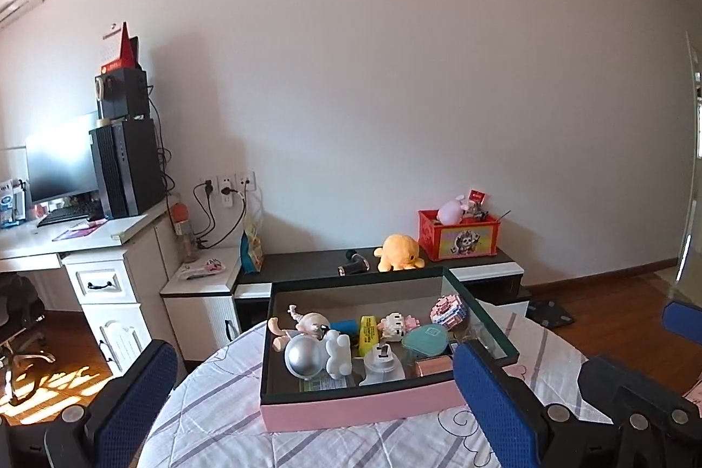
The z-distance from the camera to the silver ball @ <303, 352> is 0.3 metres.
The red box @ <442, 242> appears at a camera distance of 1.3 metres.
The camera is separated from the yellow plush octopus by 1.3 metres.
